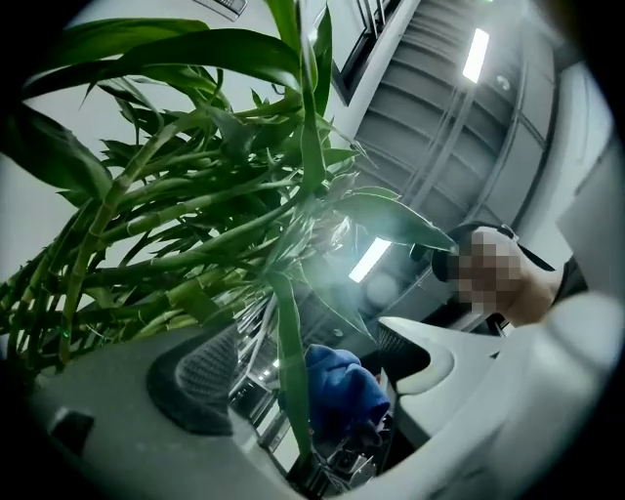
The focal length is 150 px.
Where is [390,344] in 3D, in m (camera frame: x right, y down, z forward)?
(0.054, 0.067, 0.084)

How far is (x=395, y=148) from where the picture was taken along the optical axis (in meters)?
1.55

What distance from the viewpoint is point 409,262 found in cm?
194.3

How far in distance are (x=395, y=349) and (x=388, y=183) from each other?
7.093ft

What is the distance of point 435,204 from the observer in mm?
1572

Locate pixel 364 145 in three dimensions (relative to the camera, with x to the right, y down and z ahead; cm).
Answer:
(72.0, -140.1, 169.2)

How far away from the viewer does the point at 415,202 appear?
5.393 feet

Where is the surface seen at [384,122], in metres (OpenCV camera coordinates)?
(0.953, -1.653, 1.464)

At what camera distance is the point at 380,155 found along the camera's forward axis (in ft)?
5.48

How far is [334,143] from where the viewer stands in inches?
52.69

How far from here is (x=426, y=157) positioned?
1.37 meters

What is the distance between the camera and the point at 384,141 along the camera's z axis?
1569mm

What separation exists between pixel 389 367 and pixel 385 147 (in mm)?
2265

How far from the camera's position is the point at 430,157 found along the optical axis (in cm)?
136.0
